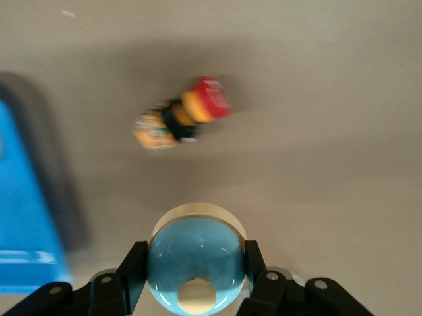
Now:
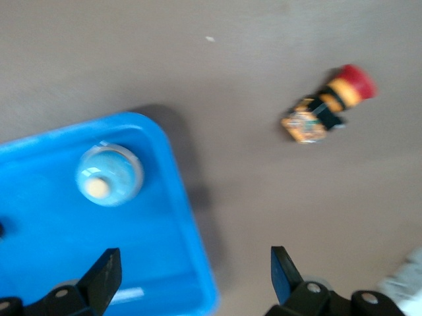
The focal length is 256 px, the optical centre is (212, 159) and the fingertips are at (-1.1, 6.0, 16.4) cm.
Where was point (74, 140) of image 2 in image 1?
out of view
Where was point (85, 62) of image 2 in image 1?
out of view
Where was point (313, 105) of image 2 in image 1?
[164, 112]
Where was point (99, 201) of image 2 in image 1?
out of view
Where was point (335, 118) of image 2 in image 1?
[184, 130]
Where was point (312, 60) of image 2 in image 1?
[176, 63]
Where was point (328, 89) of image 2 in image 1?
[180, 100]
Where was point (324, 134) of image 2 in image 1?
[173, 144]
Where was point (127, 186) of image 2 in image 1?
out of view
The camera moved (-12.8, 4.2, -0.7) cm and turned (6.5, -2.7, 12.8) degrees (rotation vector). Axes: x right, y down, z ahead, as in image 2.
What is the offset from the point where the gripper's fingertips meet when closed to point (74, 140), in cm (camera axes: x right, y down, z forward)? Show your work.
Same point in image 1: out of view, so can't triangulate
Estimated depth ≈ 24.4 cm
Right of the camera = (x - centre x) * depth / focal length = (74 - 212) * 24.4 / 256 = -13.2 cm
Down from the camera = (y - centre y) * depth / focal length = (140 - 159) * 24.4 / 256 = -1.8 cm
From the fingertips = (right, down, depth) - fingertips = (-13.2, -1.8, 24.4) - (-1.1, 6.0, 16.4) = (-12.1, -7.8, 8.0) cm
Between the fingers? no
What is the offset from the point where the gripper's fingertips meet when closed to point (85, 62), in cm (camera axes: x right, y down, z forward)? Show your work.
Same point in image 1: out of view, so can't triangulate
Estimated depth ≈ 24.3 cm
Right of the camera ≈ -12.2 cm
Down from the camera ≈ -9.3 cm
From the fingertips = (right, down, depth) - fingertips = (-12.2, -9.3, 24.3) - (-1.1, 6.0, 16.4) = (-11.1, -15.3, 7.9) cm
Between the fingers? no
